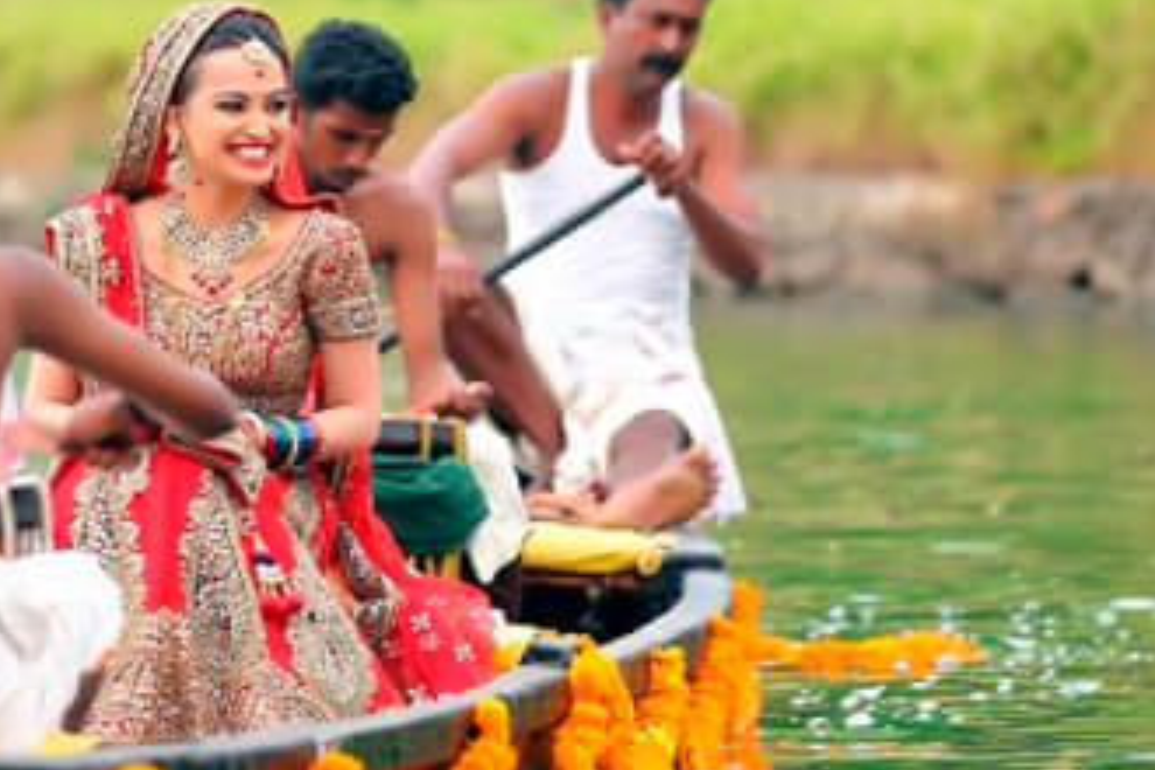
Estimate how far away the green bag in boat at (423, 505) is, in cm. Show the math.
Endpoints: (374, 505), (487, 505)
Actual span ≈ 22.5 cm
Span in the image = 487 - 374 = 113 px
Focal length ≈ 4850 px
Depth = focal length × actual span / span in the image = 4850 × 22.5 / 113 = 965.7 cm
